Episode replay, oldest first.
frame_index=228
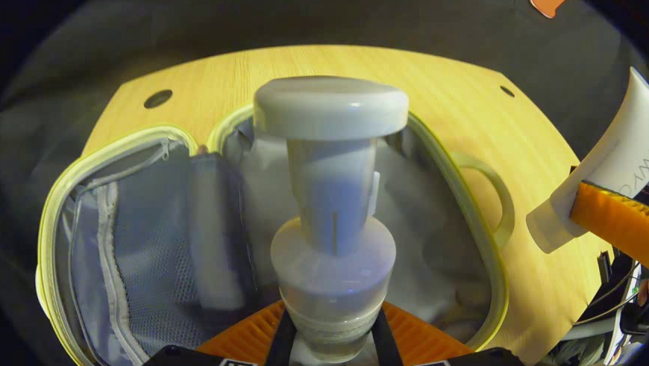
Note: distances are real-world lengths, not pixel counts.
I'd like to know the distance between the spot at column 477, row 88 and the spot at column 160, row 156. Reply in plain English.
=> Around 62.7 centimeters.
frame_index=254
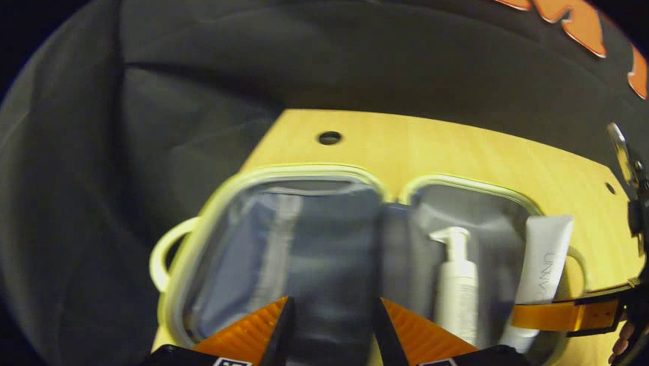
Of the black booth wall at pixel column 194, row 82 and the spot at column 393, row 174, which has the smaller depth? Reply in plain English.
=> The spot at column 393, row 174 is nearer the lens.
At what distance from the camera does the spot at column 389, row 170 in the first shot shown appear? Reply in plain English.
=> Approximately 25.2 centimeters.
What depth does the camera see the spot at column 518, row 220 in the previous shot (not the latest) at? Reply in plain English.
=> Close to 25.2 centimeters.
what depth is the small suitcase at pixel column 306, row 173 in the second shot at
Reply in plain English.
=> Estimated at 35.2 centimeters.
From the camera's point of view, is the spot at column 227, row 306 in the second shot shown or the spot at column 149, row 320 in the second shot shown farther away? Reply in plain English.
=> The spot at column 149, row 320 in the second shot shown is further away.
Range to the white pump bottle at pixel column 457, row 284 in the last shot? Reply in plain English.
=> About 21.5 centimeters.
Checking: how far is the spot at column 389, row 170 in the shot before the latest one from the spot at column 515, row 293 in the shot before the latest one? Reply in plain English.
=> About 23.9 centimeters, straight-line.
